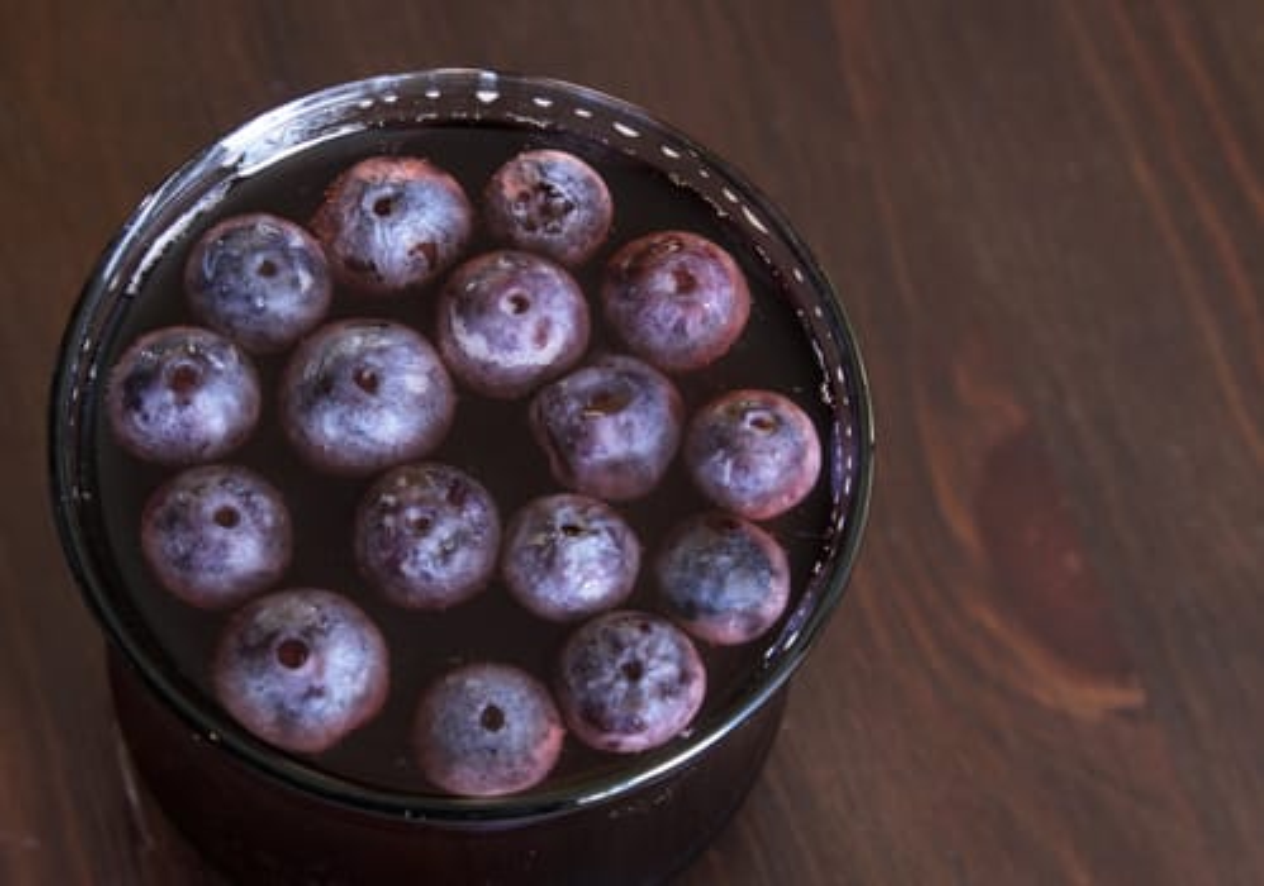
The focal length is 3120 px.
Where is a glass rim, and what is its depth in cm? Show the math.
Pixel: (277, 145)
Endpoints: (87, 282), (839, 601)
Span in the image = √((839 - 87)² + (601 - 282)²) = 817 px
Real span ≈ 7.7 cm
Depth = focal length · real span / span in the image = 3120 · 7.7 / 817 = 29.4 cm
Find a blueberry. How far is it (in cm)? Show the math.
Pixel: (302, 669)
Endpoints: (216, 661), (388, 674)
Span in the image = √((388 - 216)² + (674 - 661)²) = 172 px
Real span ≈ 1.6 cm
Depth = focal length · real span / span in the image = 3120 · 1.6 / 172 = 29.0 cm
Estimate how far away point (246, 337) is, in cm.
29.7
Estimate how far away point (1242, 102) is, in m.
0.380
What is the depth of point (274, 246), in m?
0.296
